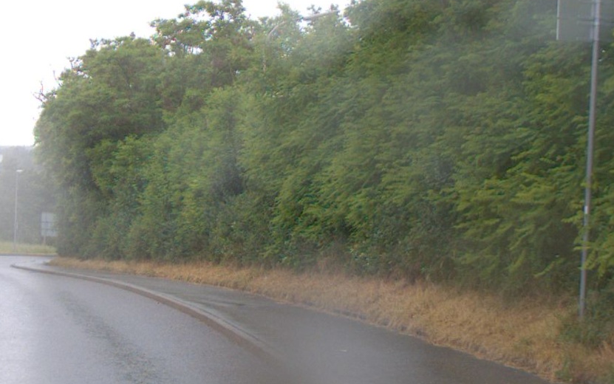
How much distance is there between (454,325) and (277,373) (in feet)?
12.4

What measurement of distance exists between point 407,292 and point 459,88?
3.16 meters

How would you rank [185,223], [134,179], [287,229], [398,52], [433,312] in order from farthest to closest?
[134,179] > [185,223] > [287,229] > [398,52] > [433,312]

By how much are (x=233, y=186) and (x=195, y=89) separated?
15705 millimetres

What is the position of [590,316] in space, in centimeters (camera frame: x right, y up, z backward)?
(275, -117, -1210)

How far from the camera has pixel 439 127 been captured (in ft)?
62.1

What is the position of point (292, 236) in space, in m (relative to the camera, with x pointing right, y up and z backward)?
(-0.34, -0.98, -27.90)

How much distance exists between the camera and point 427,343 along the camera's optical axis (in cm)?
1501

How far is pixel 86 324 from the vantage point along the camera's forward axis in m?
18.7

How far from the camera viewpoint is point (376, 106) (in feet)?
71.4

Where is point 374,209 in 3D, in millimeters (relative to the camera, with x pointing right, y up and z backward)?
(1161, -289, -21095)

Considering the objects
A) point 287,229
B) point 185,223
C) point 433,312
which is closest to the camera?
point 433,312

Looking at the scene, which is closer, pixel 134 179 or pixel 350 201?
pixel 350 201

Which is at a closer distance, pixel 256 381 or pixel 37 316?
pixel 256 381

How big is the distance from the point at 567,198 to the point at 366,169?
31.2ft

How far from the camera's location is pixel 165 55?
56.4m

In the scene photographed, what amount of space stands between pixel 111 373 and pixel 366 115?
1204 cm

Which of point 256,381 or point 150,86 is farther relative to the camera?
point 150,86

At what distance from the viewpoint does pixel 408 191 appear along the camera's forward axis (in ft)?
62.1

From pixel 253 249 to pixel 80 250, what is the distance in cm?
3340

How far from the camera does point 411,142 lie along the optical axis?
2064cm

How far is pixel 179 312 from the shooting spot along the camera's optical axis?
2151 centimetres

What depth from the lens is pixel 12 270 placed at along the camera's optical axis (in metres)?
13.1
